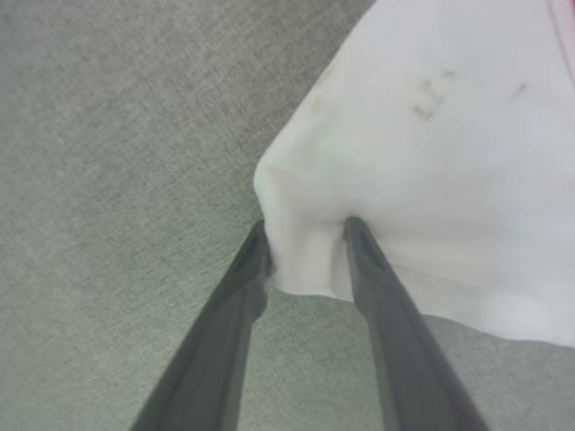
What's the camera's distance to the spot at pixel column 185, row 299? 11.9 cm, roughly.
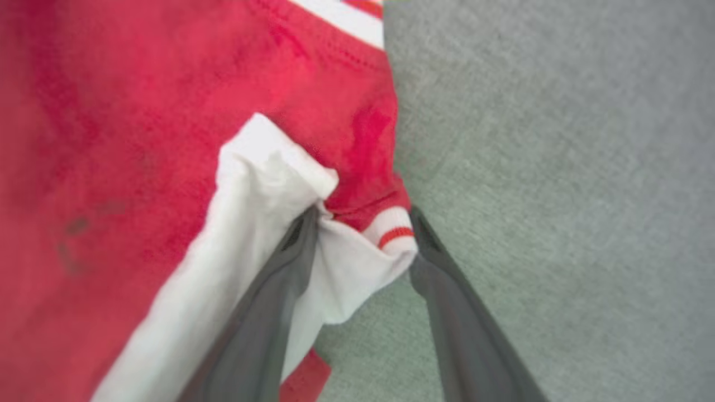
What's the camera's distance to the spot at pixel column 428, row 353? 11.2 cm, roughly.
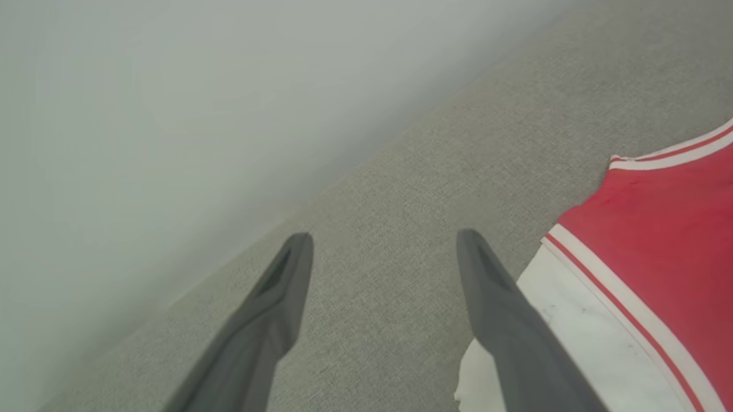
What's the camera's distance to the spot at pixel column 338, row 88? 47.6 cm, roughly.
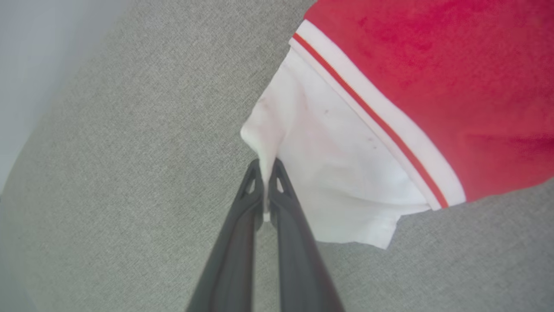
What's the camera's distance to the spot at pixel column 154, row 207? 17.6 cm, roughly.
